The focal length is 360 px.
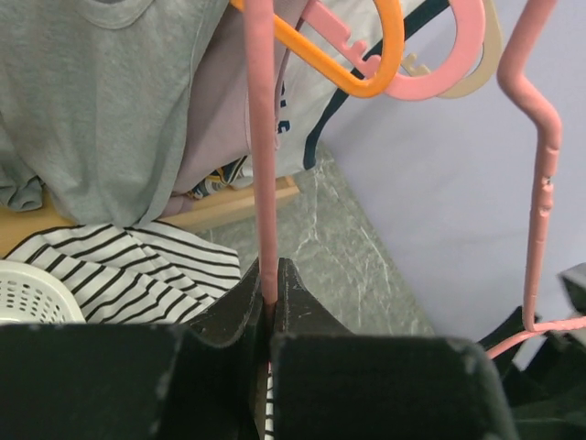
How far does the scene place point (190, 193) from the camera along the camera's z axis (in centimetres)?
51.7

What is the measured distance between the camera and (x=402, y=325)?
0.711 metres

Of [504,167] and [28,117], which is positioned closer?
[28,117]

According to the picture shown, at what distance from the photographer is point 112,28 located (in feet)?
0.843

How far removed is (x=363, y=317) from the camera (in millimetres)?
664

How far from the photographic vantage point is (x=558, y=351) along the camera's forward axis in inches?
11.44

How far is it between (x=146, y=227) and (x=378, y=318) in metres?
0.454

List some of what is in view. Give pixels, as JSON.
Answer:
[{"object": "pink hanger", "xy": [261, 137]}]

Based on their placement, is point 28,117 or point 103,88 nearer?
point 103,88

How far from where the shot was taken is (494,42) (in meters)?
0.314

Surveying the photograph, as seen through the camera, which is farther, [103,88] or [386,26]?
[103,88]

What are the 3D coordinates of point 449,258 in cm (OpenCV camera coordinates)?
(32.3, 7.3, 73.3)

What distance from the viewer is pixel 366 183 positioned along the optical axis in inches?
33.01

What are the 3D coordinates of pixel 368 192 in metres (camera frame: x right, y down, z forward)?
(0.179, -0.069, 0.839)

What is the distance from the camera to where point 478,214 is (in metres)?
0.679

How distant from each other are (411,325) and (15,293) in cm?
65.5

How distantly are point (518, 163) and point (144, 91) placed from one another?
2.008ft

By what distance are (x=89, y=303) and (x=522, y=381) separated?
42.8 centimetres
